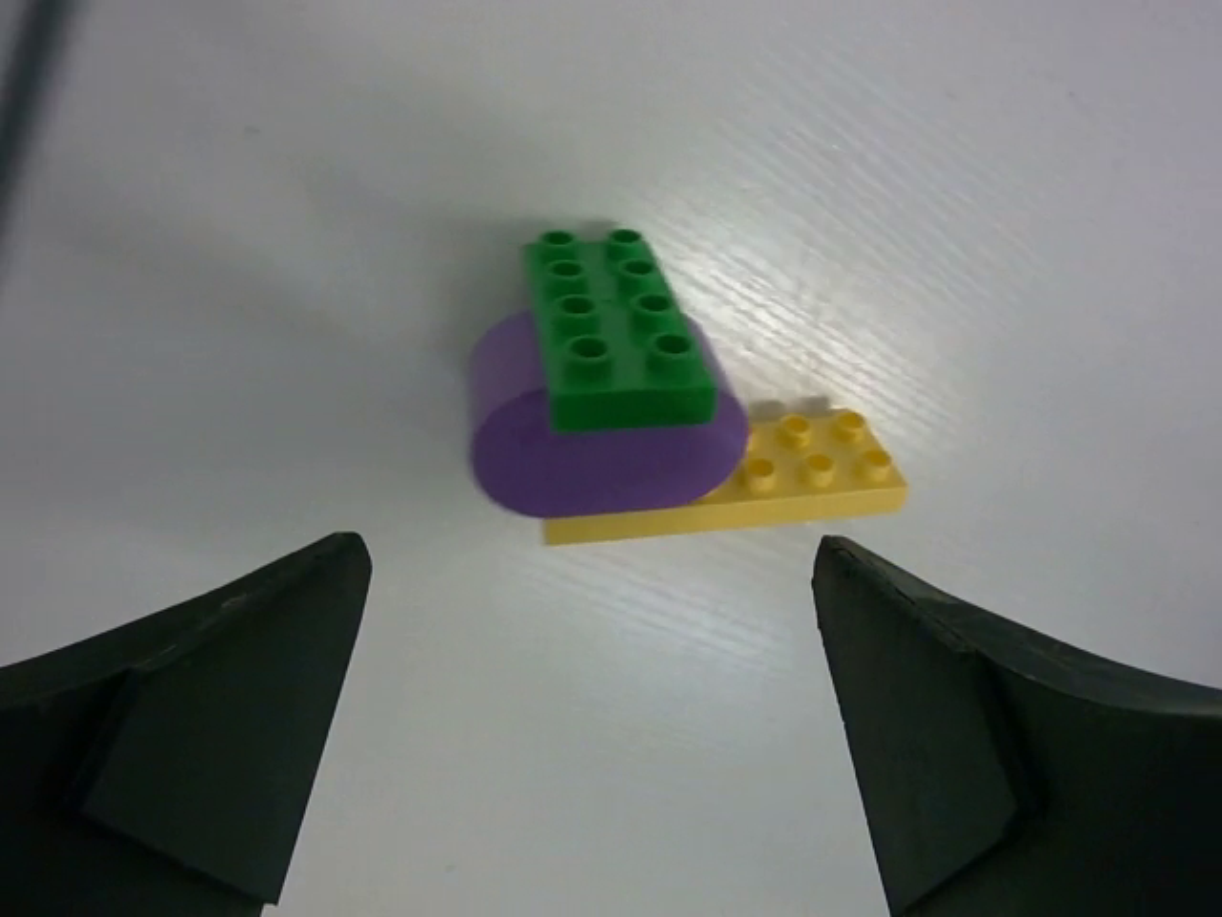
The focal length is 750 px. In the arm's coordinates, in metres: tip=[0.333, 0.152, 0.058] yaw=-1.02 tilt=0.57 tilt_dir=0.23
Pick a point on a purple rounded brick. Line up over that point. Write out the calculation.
Purple rounded brick: at (575, 461)
Where the gripper would land: (573, 513)
Error right in the picture ≈ 0.000 m
Error up in the picture ≈ 0.013 m
Picture right, in the arm's axes = (cos(yaw), sin(yaw)) = (cos(-1.02), sin(-1.02)) = (0.523, -0.852)
Picture up, in the arm's axes = (-sin(yaw), cos(yaw)) = (0.852, 0.523)
Move = error right * picture right + error up * picture up = 0.000 * (0.523, -0.852) + 0.013 * (0.852, 0.523) = (0.011, 0.007) m
Goal = tip + move = (0.333, 0.152) + (0.011, 0.007) = (0.344, 0.159) m
Length of the move = sqrt(0.011^2 + 0.007^2) = 0.013 m
Lined up before moving (within 0.02 m)? 0.013 < 0.02, so yes
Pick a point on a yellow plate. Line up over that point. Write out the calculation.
Yellow plate: at (821, 480)
Where the gripper would land: (573, 513)
Error right in the picture ≈ 0.066 m
Error up in the picture ≈ -0.003 m
Picture right, in the arm's axes = (cos(yaw), sin(yaw)) = (cos(-1.02), sin(-1.02)) = (0.523, -0.852)
Picture up, in the arm's axes = (-sin(yaw), cos(yaw)) = (0.852, 0.523)
Move = error right * picture right + error up * picture up = 0.066 * (0.523, -0.852) + (-0.003) * (0.852, 0.523) = (0.032, -0.058) m
Goal = tip + move = (0.333, 0.152) + (0.032, -0.058) = (0.365, 0.094) m
Length of the move = sqrt(0.032^2 + (-0.058)^2) = 0.066 m
Lined up before moving (within 0.02 m)? 0.066 >= 0.02, so no
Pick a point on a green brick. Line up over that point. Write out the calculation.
Green brick: at (615, 331)
Where the gripper would land: (573, 513)
Error right in the picture ≈ 0.009 m
Error up in the picture ≈ 0.040 m
Picture right, in the arm's axes = (cos(yaw), sin(yaw)) = (cos(-1.02), sin(-1.02)) = (0.523, -0.852)
Picture up, in the arm's axes = (-sin(yaw), cos(yaw)) = (0.852, 0.523)
Move = error right * picture right + error up * picture up = 0.009 * (0.523, -0.852) + 0.040 * (0.852, 0.523) = (0.039, 0.013) m
Goal = tip + move = (0.333, 0.152) + (0.039, 0.013) = (0.372, 0.165) m
Length of the move = sqrt(0.039^2 + 0.013^2) = 0.041 m
Lined up before moving (within 0.02 m)? 0.041 >= 0.02, so no
